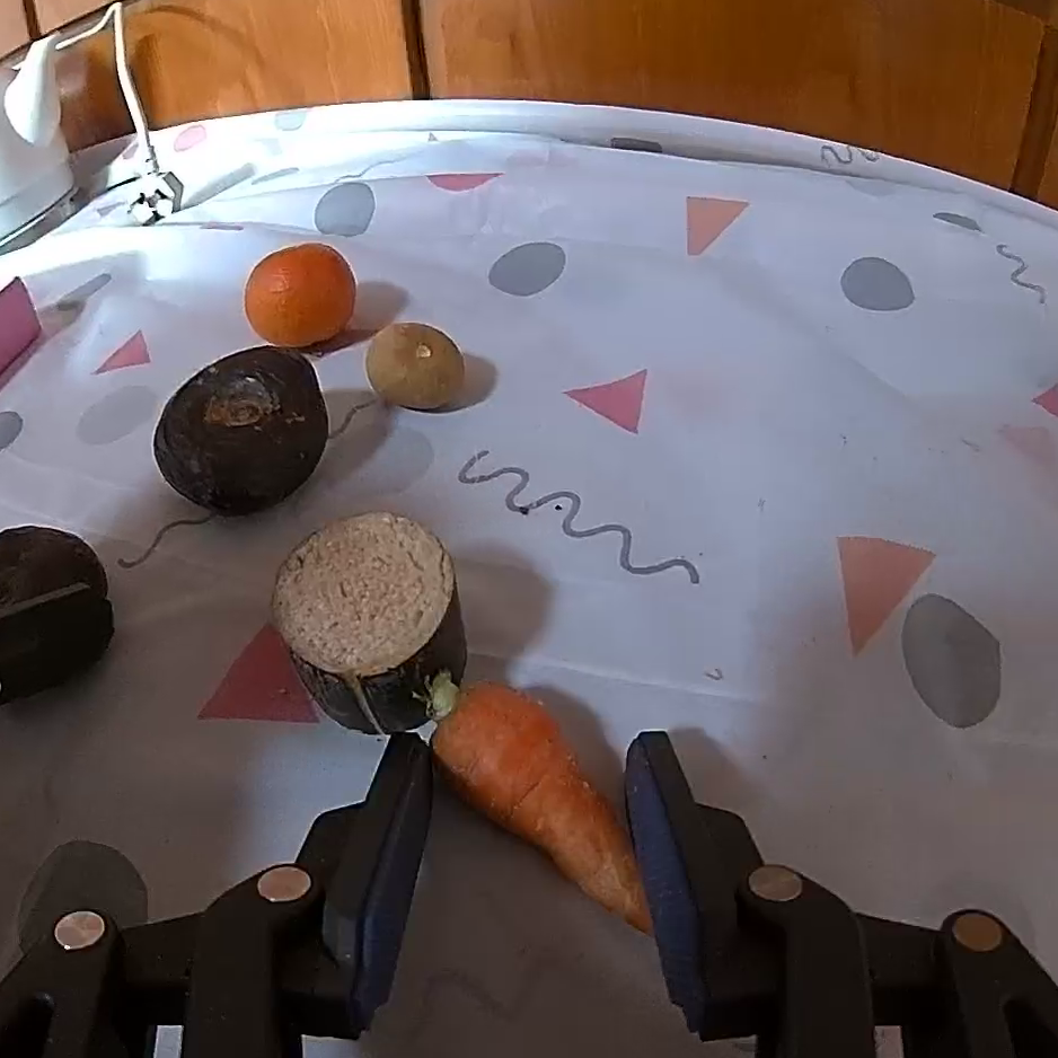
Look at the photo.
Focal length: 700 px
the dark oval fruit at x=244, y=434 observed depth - 6.4 inches
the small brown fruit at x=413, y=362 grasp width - 1.1 inches
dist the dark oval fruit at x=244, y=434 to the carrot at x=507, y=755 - 4.2 inches
